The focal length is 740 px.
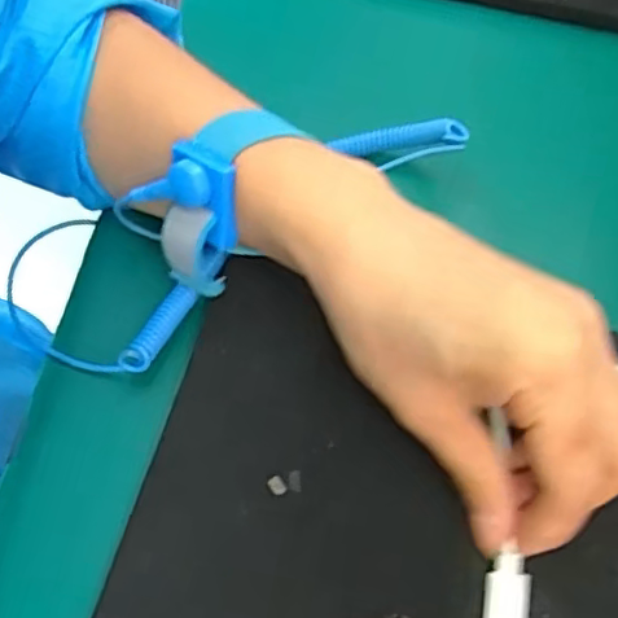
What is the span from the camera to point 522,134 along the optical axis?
1.412ft

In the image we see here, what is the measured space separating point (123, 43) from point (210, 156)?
0.243 feet

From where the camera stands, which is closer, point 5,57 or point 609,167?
point 5,57

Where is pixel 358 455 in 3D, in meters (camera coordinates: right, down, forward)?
(0.018, 0.052, 0.262)

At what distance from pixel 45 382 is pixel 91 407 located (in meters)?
0.020

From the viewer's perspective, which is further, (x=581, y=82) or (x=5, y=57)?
(x=581, y=82)

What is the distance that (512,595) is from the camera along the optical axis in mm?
228

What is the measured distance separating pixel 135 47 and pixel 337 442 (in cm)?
16.8

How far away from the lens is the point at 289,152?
0.826ft

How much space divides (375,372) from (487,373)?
0.037m

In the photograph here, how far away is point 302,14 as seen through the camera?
1.395 ft

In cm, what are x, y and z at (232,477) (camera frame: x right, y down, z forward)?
(-2.6, 5.8, 25.6)

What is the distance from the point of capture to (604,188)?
42.6 cm

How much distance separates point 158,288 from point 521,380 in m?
0.159

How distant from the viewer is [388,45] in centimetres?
42.2

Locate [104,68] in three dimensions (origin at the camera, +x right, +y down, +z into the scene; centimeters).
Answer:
(-7.7, -9.0, 28.2)

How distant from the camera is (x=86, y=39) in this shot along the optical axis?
282mm

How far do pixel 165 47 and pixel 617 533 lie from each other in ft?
0.793

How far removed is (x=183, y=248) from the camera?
10.37 inches

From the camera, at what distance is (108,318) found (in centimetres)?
30.9
